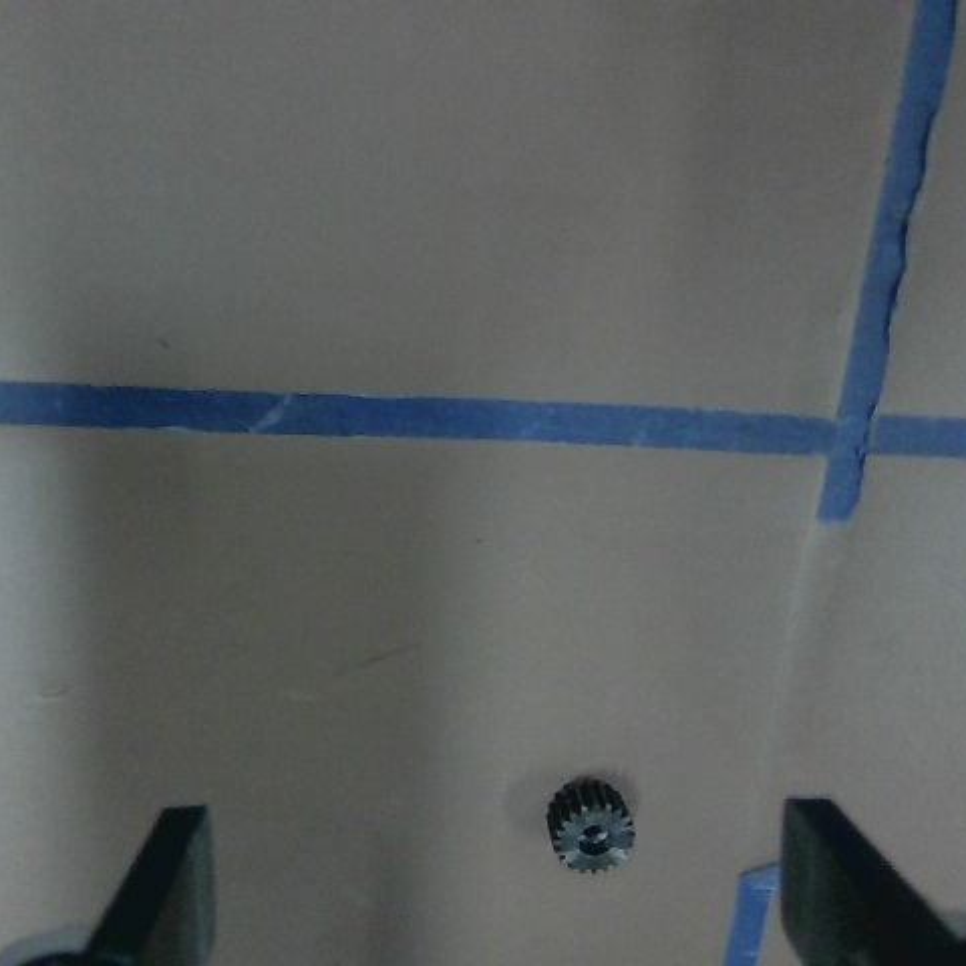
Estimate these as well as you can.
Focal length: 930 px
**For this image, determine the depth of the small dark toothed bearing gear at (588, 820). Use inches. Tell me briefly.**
9.5 inches or so.

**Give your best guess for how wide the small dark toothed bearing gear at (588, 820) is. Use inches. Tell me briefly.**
About 0.9 inches.

